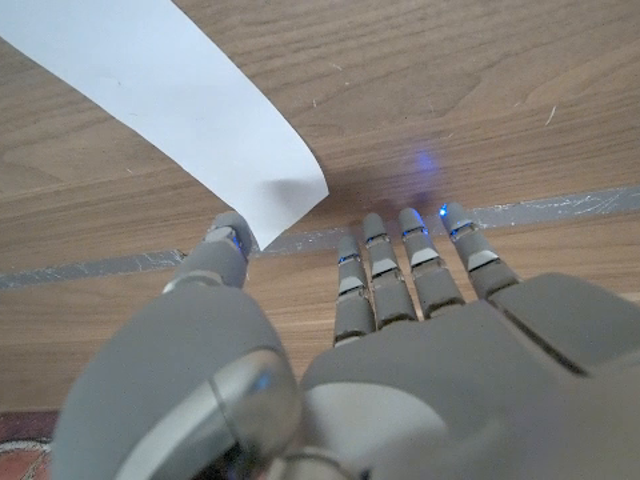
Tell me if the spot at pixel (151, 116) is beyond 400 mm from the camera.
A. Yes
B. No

B. No

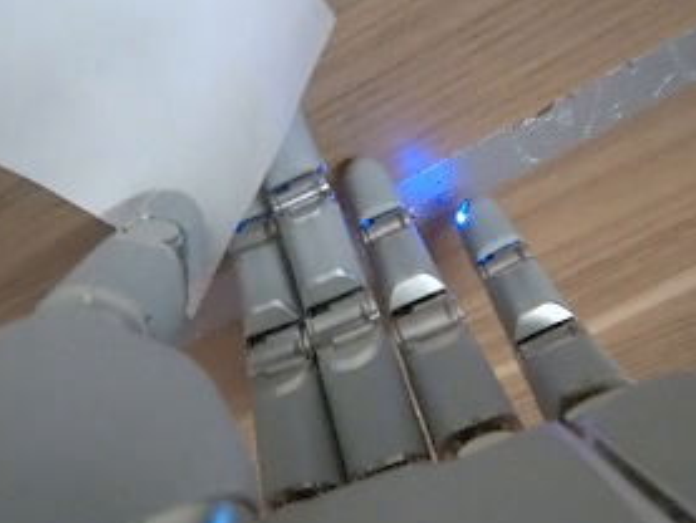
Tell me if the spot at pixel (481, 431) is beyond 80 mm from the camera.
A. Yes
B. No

A. Yes

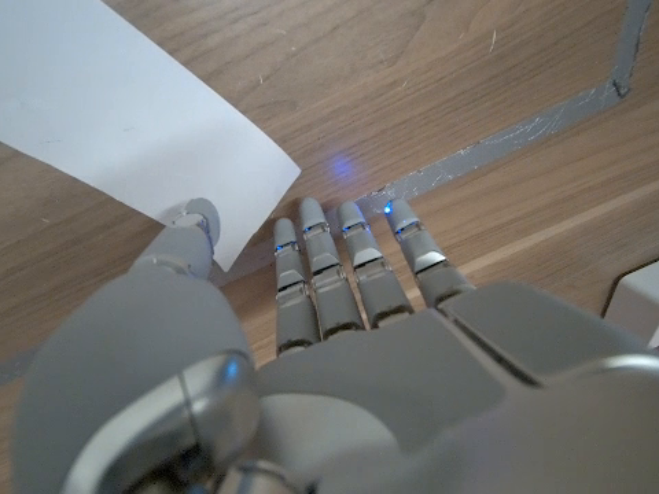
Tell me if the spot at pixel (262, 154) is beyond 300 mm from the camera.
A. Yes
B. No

B. No

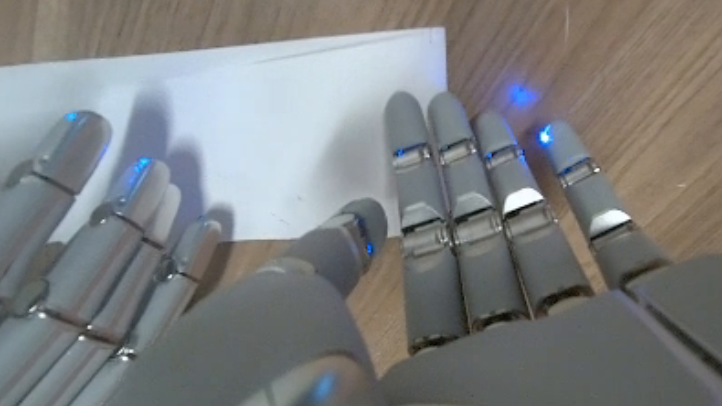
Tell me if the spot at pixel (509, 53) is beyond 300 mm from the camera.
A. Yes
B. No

B. No

